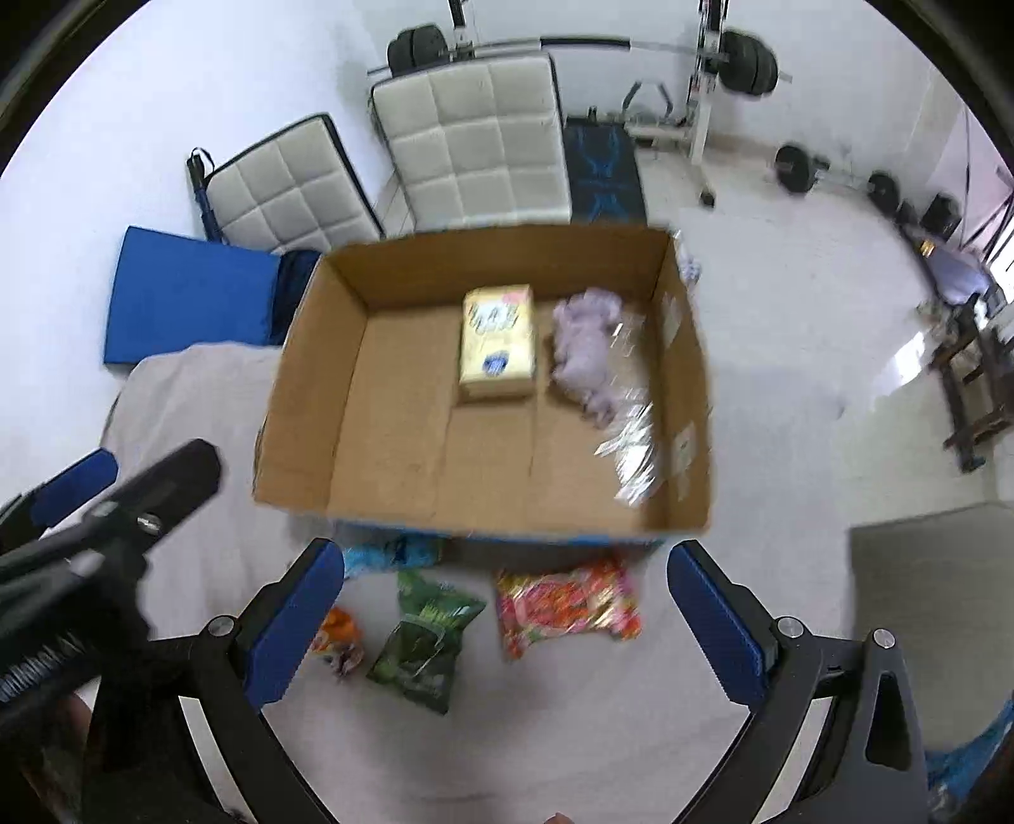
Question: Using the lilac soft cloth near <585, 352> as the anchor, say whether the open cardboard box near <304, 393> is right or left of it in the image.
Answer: left

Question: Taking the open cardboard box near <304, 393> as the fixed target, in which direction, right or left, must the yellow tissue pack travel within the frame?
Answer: left

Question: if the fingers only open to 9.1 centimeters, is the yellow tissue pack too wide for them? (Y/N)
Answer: N

